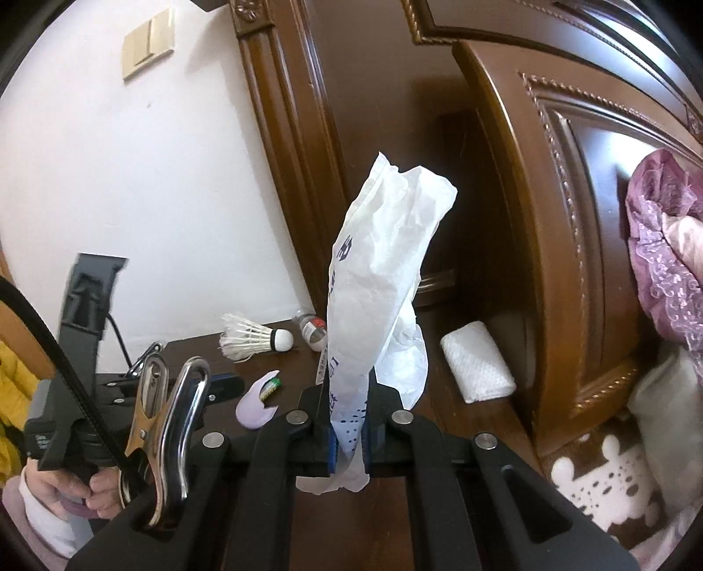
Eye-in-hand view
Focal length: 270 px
the spot at (367, 246) depth (mm)	89
distance camera to the spot at (398, 378) (mm)	135
the spot at (244, 202) depth (mm)	281
range the spot at (197, 355) to the spot at (269, 92) (mm)	341
real distance the spot at (238, 336) to the spot at (367, 246) (mm)	243
measured depth of the spot at (269, 92) (mm)	186
